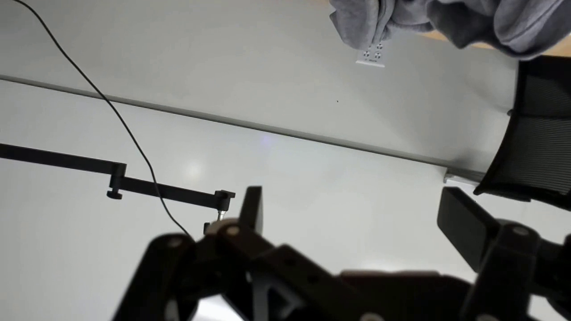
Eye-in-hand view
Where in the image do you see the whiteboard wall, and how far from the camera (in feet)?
x=312, y=178, 5 feet
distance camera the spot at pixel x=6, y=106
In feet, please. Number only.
5
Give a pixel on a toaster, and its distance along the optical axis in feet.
No toaster in view
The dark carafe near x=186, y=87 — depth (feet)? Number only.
Not in frame
